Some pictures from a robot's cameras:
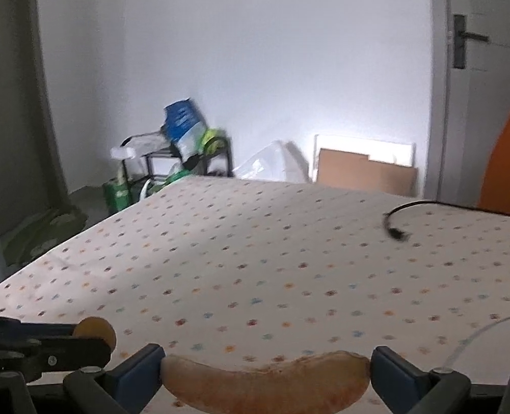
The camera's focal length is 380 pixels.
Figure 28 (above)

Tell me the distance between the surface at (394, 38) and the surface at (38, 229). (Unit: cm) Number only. 238
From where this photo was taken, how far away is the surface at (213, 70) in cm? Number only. 191
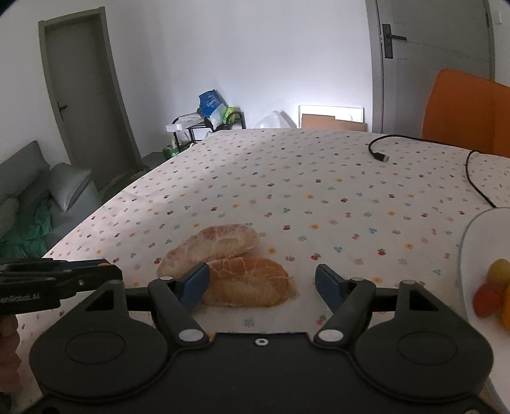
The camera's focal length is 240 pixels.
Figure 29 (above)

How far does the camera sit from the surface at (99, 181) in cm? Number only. 210
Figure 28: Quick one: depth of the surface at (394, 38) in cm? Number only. 144
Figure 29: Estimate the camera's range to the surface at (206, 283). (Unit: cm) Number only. 12
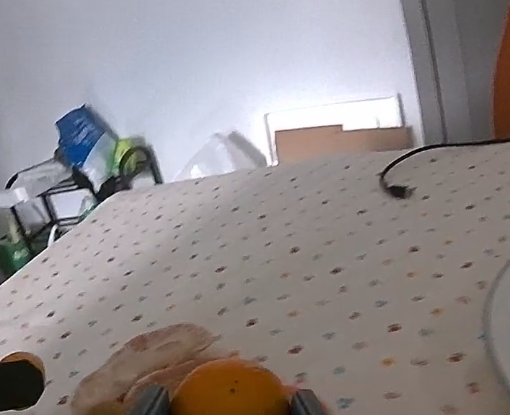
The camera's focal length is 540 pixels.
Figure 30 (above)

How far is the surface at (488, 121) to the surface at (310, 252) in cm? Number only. 144
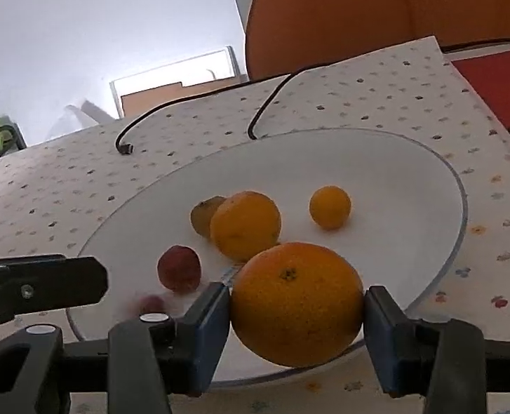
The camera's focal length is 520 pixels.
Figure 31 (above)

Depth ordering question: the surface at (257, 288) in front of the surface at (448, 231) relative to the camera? Yes
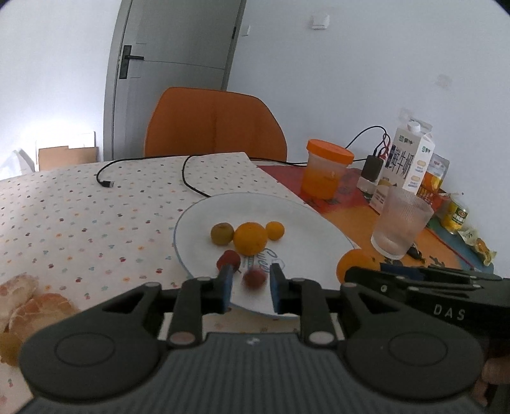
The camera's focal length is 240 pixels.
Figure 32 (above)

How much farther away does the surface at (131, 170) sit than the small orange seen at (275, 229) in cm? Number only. 11
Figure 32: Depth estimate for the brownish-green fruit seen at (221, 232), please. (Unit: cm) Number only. 27
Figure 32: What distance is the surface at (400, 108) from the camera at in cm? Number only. 68
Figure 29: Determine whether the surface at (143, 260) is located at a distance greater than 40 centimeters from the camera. No
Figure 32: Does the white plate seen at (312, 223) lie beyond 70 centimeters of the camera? No
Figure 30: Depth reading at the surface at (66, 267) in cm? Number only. 48
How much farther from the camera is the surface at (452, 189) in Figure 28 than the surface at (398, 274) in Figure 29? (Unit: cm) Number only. 136
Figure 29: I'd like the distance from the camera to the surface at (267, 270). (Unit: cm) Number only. 16
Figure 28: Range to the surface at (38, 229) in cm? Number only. 229
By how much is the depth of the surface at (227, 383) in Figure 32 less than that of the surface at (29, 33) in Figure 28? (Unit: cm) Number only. 204
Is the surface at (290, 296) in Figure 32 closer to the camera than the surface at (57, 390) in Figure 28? No
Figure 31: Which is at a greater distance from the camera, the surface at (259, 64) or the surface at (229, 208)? surface at (259, 64)
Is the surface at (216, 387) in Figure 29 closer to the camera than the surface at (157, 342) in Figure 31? Yes
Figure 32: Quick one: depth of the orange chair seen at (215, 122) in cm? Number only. 73
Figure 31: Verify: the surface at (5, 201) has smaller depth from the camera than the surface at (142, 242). No
